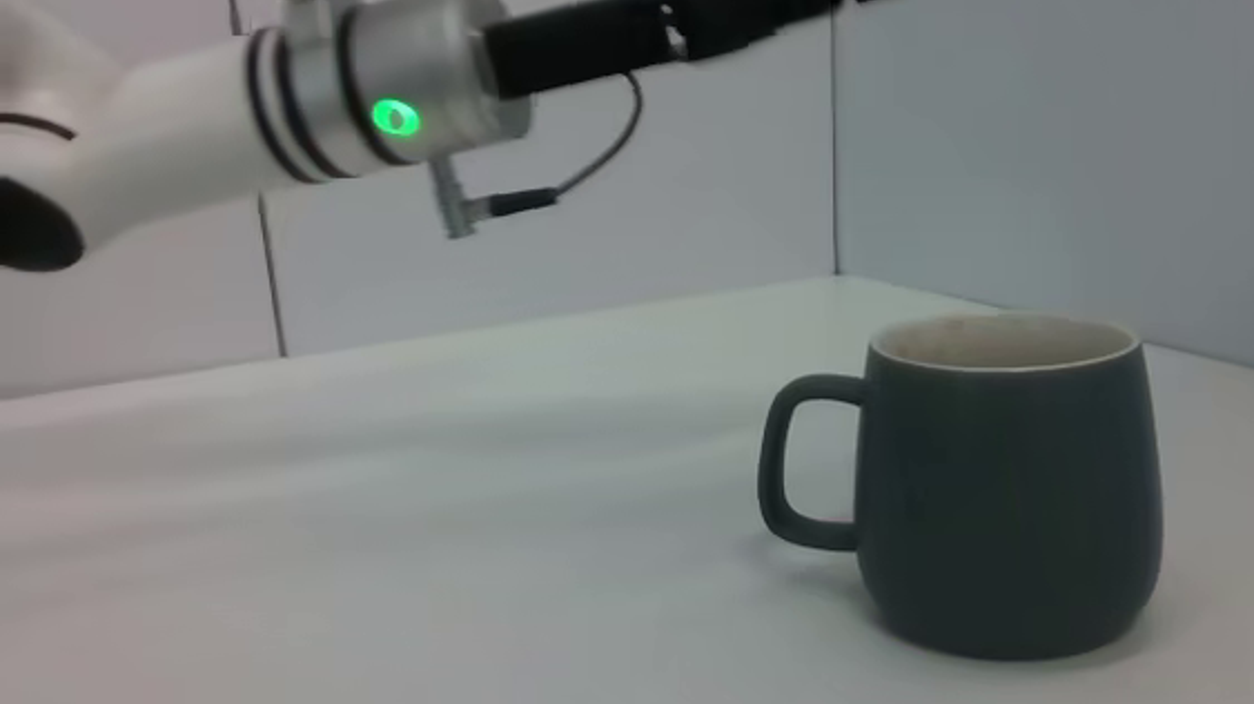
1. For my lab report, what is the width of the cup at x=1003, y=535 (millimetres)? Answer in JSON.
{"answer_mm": 128}
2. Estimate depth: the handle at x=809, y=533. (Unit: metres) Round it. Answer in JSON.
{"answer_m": 0.44}
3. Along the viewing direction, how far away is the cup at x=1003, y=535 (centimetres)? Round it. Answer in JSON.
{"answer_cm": 38}
